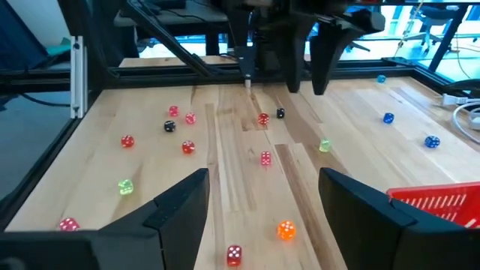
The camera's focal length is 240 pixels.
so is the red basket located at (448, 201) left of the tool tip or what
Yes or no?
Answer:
No
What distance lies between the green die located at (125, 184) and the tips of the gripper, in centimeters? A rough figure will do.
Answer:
24 cm from the fingertips.
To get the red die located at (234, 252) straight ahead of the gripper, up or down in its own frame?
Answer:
Move the gripper down.
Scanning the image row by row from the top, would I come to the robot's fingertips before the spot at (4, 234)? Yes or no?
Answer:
Yes.
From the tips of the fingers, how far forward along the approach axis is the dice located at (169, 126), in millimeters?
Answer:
Something like 272 mm.
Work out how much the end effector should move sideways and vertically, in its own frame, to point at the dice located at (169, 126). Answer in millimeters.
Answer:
It's 133 mm left and 68 mm down in the gripper's frame.
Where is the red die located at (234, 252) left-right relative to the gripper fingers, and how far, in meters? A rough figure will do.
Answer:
Close to 0.02 m left.
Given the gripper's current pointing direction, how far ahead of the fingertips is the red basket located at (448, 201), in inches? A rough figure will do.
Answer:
4 in.
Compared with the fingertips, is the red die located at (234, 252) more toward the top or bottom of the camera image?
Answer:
The red die located at (234, 252) is closer to the bottom edge than the fingertips.
